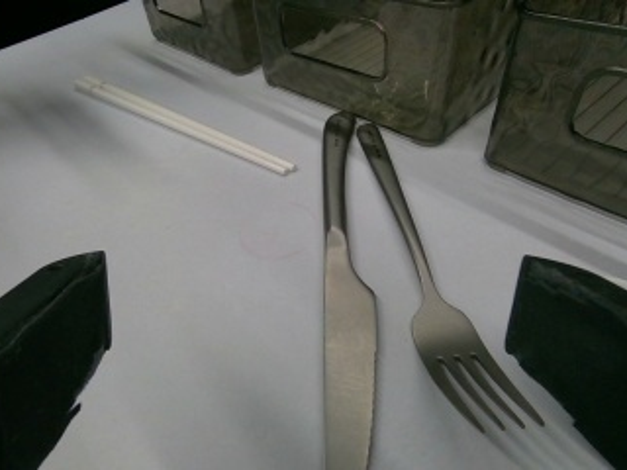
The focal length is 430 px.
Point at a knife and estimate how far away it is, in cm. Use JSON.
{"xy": [349, 296], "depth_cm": 17.8}
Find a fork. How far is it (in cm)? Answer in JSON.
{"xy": [453, 351], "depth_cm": 15.4}
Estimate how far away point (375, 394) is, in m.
0.15
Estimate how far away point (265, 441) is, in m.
0.14
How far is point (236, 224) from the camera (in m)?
0.22
